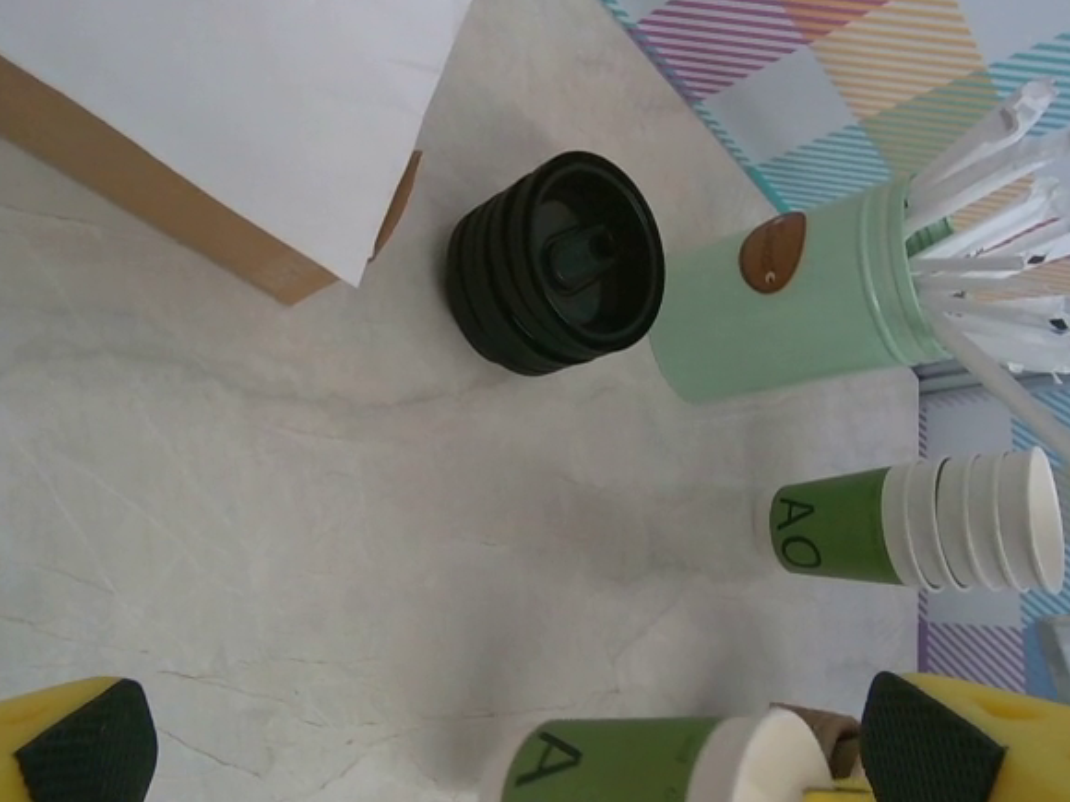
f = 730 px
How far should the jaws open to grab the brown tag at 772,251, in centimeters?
3.5 cm
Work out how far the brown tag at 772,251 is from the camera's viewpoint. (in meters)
0.413 m
